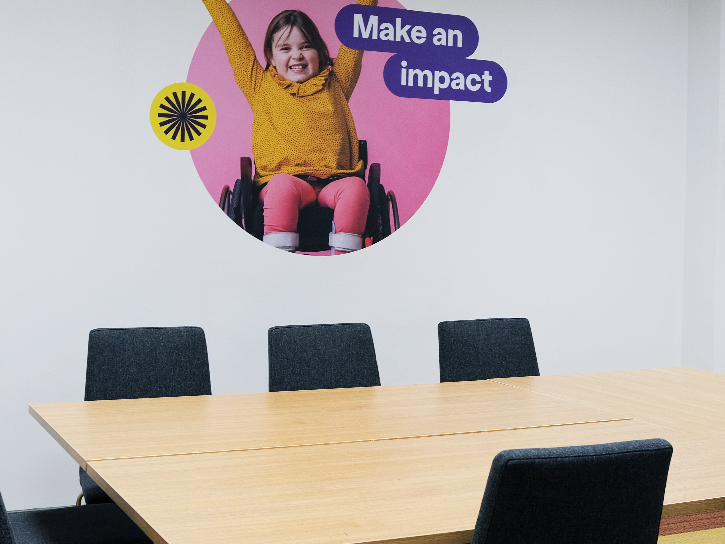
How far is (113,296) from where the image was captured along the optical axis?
5.29m

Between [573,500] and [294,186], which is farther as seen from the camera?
[294,186]

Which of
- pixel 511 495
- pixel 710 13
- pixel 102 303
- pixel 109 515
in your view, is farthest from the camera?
pixel 710 13

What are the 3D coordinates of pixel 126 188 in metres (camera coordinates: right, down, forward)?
(-1.08, -0.39, 5.27)

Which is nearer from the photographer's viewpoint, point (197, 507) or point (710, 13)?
point (197, 507)

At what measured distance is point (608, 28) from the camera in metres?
6.26

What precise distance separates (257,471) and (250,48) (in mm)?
3026

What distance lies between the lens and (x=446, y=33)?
585cm

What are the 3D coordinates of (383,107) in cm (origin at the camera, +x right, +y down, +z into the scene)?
(11, -84, 571)

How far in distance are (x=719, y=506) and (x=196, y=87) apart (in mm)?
3481

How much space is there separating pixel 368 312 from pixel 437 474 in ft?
9.53

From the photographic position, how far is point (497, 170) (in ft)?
19.7

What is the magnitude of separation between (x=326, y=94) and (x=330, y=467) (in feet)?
9.83

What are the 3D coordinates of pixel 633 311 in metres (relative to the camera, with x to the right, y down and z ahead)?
(1.58, 0.23, 6.44)

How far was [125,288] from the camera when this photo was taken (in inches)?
209

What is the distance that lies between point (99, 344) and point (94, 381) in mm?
136

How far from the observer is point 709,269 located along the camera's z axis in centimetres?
631

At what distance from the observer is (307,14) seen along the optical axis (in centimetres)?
554

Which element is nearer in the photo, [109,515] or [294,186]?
[109,515]

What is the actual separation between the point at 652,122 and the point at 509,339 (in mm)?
2129

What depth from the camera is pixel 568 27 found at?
6.15 metres

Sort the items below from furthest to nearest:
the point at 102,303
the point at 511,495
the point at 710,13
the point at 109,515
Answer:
the point at 710,13 > the point at 102,303 > the point at 109,515 > the point at 511,495

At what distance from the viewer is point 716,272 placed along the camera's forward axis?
6.28 meters
